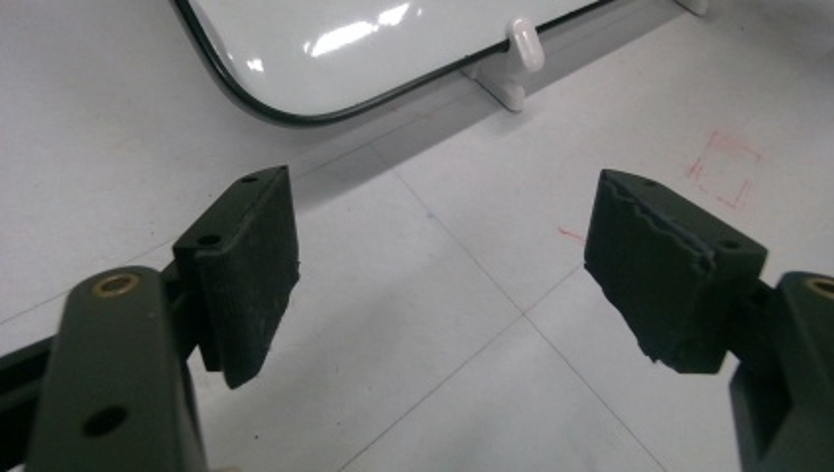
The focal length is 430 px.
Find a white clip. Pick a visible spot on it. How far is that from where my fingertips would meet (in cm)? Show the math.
Where the fingertips would meet: pixel (436, 217), depth ≈ 10.8 cm
White clip: pixel (498, 71), depth ≈ 19.0 cm
Forward = object depth - fingertip depth = 19.0 - 10.8 = 8.2 cm
Right of the fingertips ≈ 3.2 cm
Down from the fingertips ≈ -6.9 cm
Total distance = √(forward² + right² + down²) = √(8.2² + 3.2² + (-6.9)²) = 11.2 cm
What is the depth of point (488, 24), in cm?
17.0
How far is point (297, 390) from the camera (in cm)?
12.6
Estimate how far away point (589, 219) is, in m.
0.174
